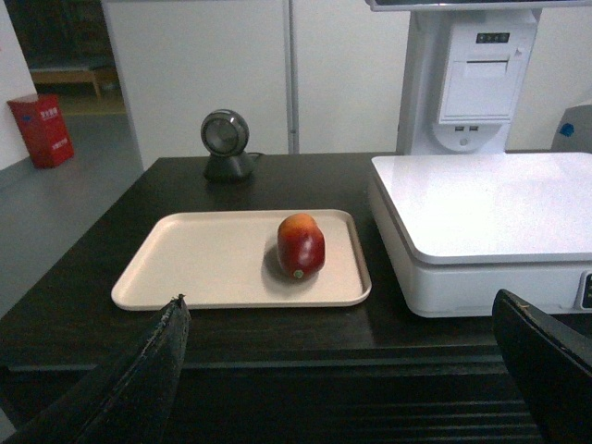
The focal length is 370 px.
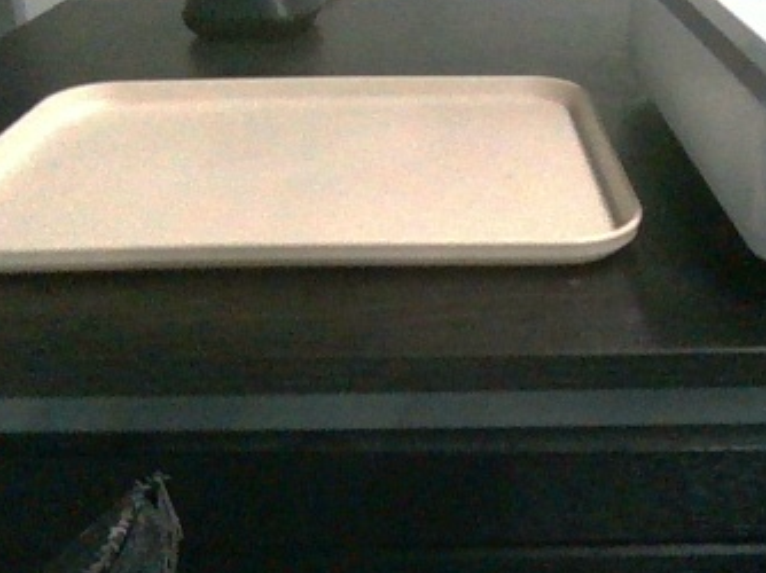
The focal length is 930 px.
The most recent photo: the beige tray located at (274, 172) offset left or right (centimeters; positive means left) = 10.0
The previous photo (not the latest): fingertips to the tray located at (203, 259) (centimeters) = 42.4
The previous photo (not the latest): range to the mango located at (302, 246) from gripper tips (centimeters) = 33.1
